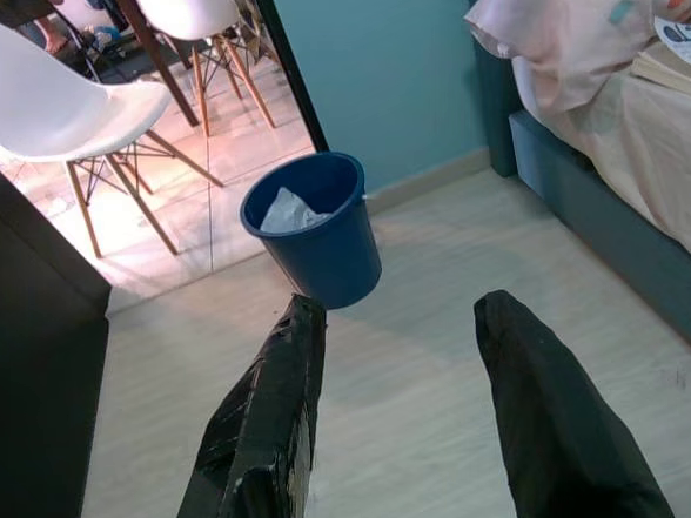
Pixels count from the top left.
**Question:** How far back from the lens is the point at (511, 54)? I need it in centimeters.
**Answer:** 90.9 centimeters

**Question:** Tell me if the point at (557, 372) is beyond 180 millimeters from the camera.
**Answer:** No

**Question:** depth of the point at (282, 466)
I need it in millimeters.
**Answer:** 62 millimeters

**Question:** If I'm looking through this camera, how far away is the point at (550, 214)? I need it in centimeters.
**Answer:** 114.1 centimeters

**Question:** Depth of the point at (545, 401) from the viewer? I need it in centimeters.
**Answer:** 7.1 centimeters

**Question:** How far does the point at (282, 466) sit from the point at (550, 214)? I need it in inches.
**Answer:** 47.0 inches

